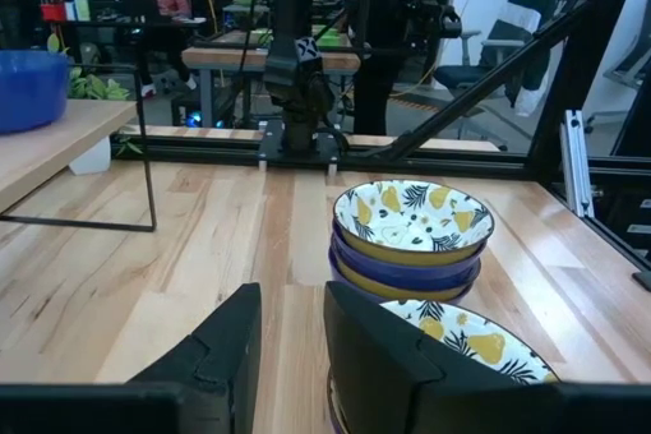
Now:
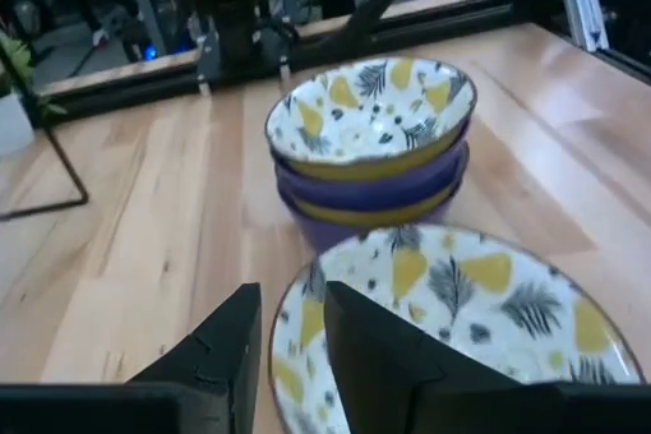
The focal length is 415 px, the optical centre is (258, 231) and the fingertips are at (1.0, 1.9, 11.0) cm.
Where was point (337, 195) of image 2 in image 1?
[379, 270]
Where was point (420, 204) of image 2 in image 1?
[439, 294]
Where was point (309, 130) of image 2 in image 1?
[360, 220]
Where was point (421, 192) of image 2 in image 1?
[441, 285]
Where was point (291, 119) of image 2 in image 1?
[350, 208]
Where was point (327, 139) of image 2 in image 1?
[372, 230]
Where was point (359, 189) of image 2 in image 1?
[397, 270]
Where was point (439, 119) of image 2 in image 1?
[462, 236]
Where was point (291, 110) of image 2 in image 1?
[352, 201]
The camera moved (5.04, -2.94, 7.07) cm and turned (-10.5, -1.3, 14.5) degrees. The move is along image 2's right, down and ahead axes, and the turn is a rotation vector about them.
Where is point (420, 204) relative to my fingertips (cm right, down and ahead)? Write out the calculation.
Same point in image 1: (439, 294)
Lens distortion: small
Without the rotation = (439, 294) rotated by (10.5, 1.3, -14.5) degrees = (451, 170)
Shift in y = 170 − 204 = -34 px
Pixels from centre = 170 − 231 = -61 px
Depth = (focal length × move down − pixels from centre × move ahead) / shift = (415 × (-2.94) − (-61) × 7.07) / (-34) = (-1220.1 − (-431.27)) / (-34) = -788.83 / (-34) = 23.2 cm
Right of the camera = (x − centre x) × depth / focal length = (420 − 258) × 23.2 / 415 = 9.1 cm
Down from the camera = (y − centre y) × depth / focal length = (204 − 231) × 23.2 / 415 = -1.5 cm
From the fingertips = (right, down, depth) − fingertips = (9.1, -1.5, 23.2) − (1.0, 1.9, 11.0) = (8.1, -3.4, 12.2) cm
Between the fingers? no
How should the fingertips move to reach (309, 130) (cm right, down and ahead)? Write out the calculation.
Same point in image 1: (360, 220)
Lens distortion: small
Without the rotation = (360, 220) rotated by (10.5, 1.3, -14.5) degrees = (357, 116)
Shift in x = 357 − 309 = 48 px
Pixels from centre = 357 − 258 = 99 px
Depth = (focal length × move right − pixels from centre × move ahead) / shift = (415 × 5.04 − 99 × 7.07) / 48 = (2091.6 − 699.93) / 48 = 1391.67 / 48 = 29.0 cm
Right of the camera = (x − centre x) × depth / focal length = (309 − 258) × 29.0 / 415 = 3.6 cm
Down from the camera = (y − centre y) × depth / focal length = (130 − 231) × 29.0 / 415 = -7.1 cm
From the fingertips = (right, down, depth) − fingertips = (3.6, -7.1, 29.0) − (1.0, 1.9, 11.0) = (2.6, -9.0, 18.0) cm
Between the fingers? no
